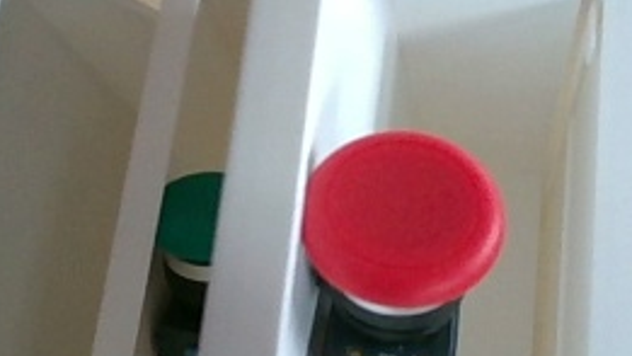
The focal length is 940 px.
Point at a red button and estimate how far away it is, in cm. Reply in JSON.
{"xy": [408, 214], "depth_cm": 16.2}
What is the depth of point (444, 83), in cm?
29.6
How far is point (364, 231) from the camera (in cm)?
16.0
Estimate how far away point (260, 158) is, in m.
0.150
